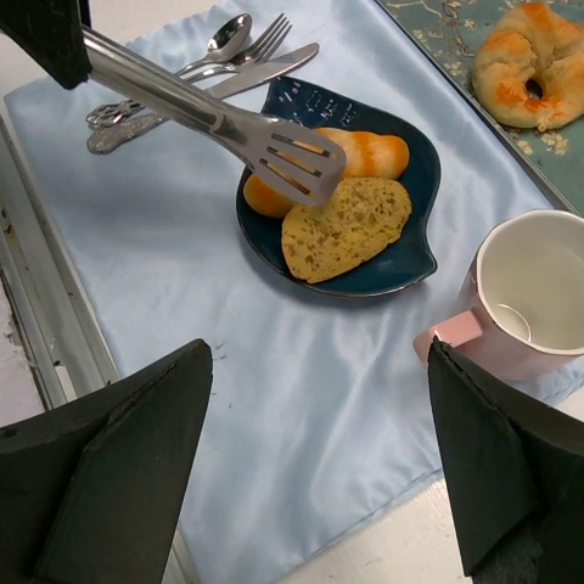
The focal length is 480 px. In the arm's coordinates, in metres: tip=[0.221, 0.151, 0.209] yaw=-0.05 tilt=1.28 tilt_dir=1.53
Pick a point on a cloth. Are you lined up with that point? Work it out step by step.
Cloth: pixel (319, 438)
Where the gripper would land if lowered vertically: (332, 429)
Gap right in the image: about -0.009 m
Gap up in the image: about -0.005 m
Image right, in the arm's axes = (cos(yaw), sin(yaw)) = (cos(-0.05), sin(-0.05)) = (0.999, -0.050)
Image up, in the arm's axes = (-sin(yaw), cos(yaw)) = (0.050, 0.999)
Move = gap right * image right + gap up * image up = -0.009 * (0.999, -0.050) + (-0.005) * (0.050, 0.999) = (-0.009, -0.005) m
Target = tip + move = (0.221, 0.151) + (-0.009, -0.005) = (0.212, 0.146) m
Length of the move = sqrt((-0.009)^2 + (-0.005)^2) = 0.010 m
Lined up (within 0.02 m)? 0.010 < 0.02, so yes
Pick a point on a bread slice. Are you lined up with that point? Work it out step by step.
Bread slice: pixel (330, 237)
Where the gripper would land if lowered vertically: (332, 429)
Gap right in the image: about -0.002 m
Gap up in the image: about 0.127 m
Image right, in the arm's axes = (cos(yaw), sin(yaw)) = (cos(-0.05), sin(-0.05)) = (0.999, -0.050)
Image up, in the arm's axes = (-sin(yaw), cos(yaw)) = (0.050, 0.999)
Move = gap right * image right + gap up * image up = -0.002 * (0.999, -0.050) + 0.127 * (0.050, 0.999) = (0.004, 0.127) m
Target = tip + move = (0.221, 0.151) + (0.004, 0.127) = (0.225, 0.278) m
Length of the move = sqrt(0.004^2 + 0.127^2) = 0.127 m
Lined up (within 0.02 m)? 0.127 >= 0.02, so no
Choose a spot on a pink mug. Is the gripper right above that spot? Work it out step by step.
Pink mug: pixel (549, 291)
Where the gripper would land if lowered vertically: (332, 429)
Gap right in the image: about 0.137 m
Gap up in the image: about 0.080 m
Image right, in the arm's axes = (cos(yaw), sin(yaw)) = (cos(-0.05), sin(-0.05)) = (0.999, -0.050)
Image up, in the arm's axes = (-sin(yaw), cos(yaw)) = (0.050, 0.999)
Move = gap right * image right + gap up * image up = 0.137 * (0.999, -0.050) + 0.080 * (0.050, 0.999) = (0.141, 0.073) m
Target = tip + move = (0.221, 0.151) + (0.141, 0.073) = (0.362, 0.224) m
Length of the move = sqrt(0.141^2 + 0.073^2) = 0.159 m
Lined up (within 0.02 m)? 0.159 >= 0.02, so no
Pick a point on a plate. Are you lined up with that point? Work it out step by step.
Plate: pixel (405, 262)
Where the gripper would land if lowered vertically: (332, 429)
Gap right in the image: about 0.052 m
Gap up in the image: about 0.117 m
Image right, in the arm's axes = (cos(yaw), sin(yaw)) = (cos(-0.05), sin(-0.05)) = (0.999, -0.050)
Image up, in the arm's axes = (-sin(yaw), cos(yaw)) = (0.050, 0.999)
Move = gap right * image right + gap up * image up = 0.052 * (0.999, -0.050) + 0.117 * (0.050, 0.999) = (0.058, 0.114) m
Target = tip + move = (0.221, 0.151) + (0.058, 0.114) = (0.279, 0.265) m
Length of the move = sqrt(0.058^2 + 0.114^2) = 0.128 m
Lined up (within 0.02 m)? 0.128 >= 0.02, so no
